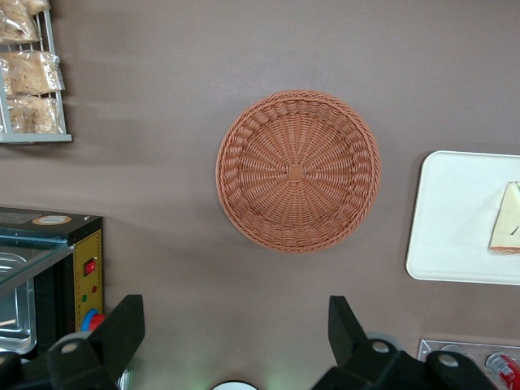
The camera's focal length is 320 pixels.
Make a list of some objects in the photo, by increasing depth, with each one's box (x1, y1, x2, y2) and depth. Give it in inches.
1. black toaster oven: [0, 207, 103, 359], 20.6 in
2. plastic bagged bread: [0, 50, 64, 95], 21.4 in
3. plastic bagged bread: [8, 96, 64, 134], 21.8 in
4. metal tray: [0, 253, 37, 354], 21.9 in
5. gray wire rack: [0, 10, 72, 143], 22.3 in
6. brown wicker basket: [216, 90, 380, 253], 23.8 in
7. white rectangular tray: [406, 151, 520, 285], 24.5 in
8. clear plastic container: [418, 340, 520, 390], 27.1 in

